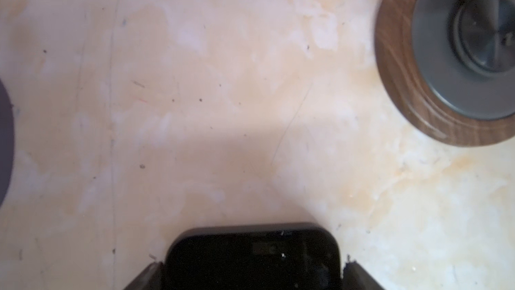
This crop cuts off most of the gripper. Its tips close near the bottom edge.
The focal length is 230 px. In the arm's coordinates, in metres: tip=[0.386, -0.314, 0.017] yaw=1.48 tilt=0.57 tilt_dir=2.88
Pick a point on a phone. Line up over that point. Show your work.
Phone: pixel (253, 280)
Spot straight below the gripper: (251, 279)
Gap right in the image ≈ 0.001 m
Gap up in the image ≈ 0.001 m
Image right, in the arm's axes = (cos(yaw), sin(yaw)) = (cos(1.48), sin(1.48)) = (0.091, 0.996)
Image up, in the arm's axes = (-sin(yaw), cos(yaw)) = (-0.996, 0.091)
Move = gap right × image right + gap up × image up = 0.001 × (0.091, 0.996) + 0.001 × (-0.996, 0.091) = (-0.001, 0.001) m
Target = tip + move = (0.386, -0.314) + (-0.001, 0.001) = (0.385, -0.313) m
Length of the move = √((-0.001)² + 0.001²) = 0.001 m
Lined up before moving (within 0.02 m)? 0.001 < 0.02, so yes
